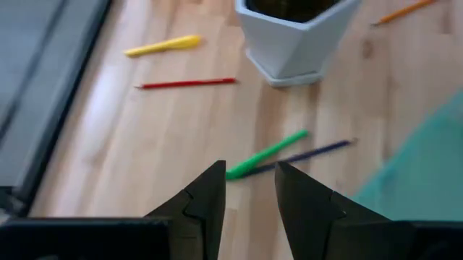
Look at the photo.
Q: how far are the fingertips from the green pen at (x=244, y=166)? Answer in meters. Around 0.22 m to the green pen at (x=244, y=166).
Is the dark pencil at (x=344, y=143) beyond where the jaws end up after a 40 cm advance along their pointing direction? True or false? false
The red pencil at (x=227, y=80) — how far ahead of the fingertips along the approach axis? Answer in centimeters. That'd be 28 cm.
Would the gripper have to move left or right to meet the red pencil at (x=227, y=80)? Left!
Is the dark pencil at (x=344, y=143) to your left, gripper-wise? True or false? false
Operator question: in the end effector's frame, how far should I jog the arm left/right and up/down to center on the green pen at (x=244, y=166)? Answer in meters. To line the gripper up with the green pen at (x=244, y=166) in its own frame, it should move 0.01 m to the right and 0.10 m down.
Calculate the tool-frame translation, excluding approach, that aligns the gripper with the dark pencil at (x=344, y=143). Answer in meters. The gripper should go 0.14 m to the right and 0.07 m down.
